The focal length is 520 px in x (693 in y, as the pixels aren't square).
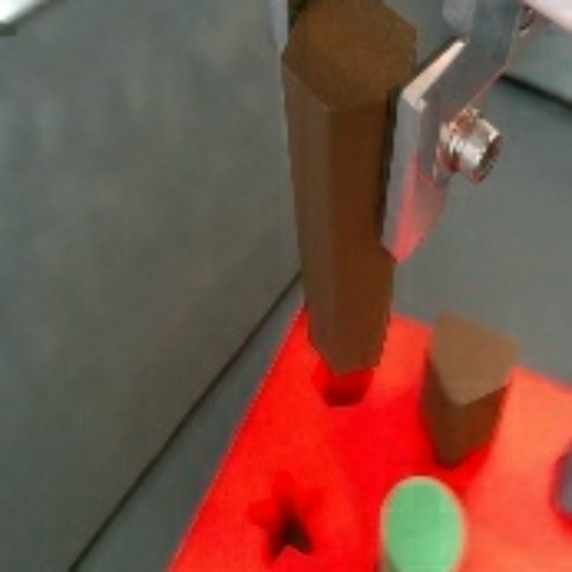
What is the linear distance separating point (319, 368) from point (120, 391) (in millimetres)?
126

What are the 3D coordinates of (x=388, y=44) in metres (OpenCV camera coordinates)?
(0.024, -0.043, 0.120)

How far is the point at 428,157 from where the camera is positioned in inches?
4.65

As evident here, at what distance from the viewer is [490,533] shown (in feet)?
0.81

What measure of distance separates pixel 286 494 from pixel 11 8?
0.42 meters

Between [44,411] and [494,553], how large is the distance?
0.25m

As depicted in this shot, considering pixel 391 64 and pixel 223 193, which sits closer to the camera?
pixel 391 64

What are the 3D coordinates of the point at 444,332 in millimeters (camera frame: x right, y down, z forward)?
(78, 17, 248)

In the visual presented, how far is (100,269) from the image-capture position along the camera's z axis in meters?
0.33

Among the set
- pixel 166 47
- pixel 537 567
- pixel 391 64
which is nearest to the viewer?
pixel 391 64

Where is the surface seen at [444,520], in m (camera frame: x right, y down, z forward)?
(0.063, 0.070, 0.202)

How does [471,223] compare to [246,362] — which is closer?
[246,362]

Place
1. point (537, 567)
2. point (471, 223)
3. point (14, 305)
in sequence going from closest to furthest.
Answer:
point (537, 567)
point (14, 305)
point (471, 223)

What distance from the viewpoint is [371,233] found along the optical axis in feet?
0.48

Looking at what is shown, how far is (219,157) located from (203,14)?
0.08 m

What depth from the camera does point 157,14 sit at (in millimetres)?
365

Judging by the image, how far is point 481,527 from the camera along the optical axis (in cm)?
24.8

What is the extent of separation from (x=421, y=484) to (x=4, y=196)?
258 mm

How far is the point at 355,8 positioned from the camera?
0.414 feet

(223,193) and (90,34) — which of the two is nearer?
(90,34)

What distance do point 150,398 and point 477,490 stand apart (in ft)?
0.67

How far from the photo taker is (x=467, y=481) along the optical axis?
0.855 feet

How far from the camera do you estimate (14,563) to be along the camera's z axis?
11.63 inches
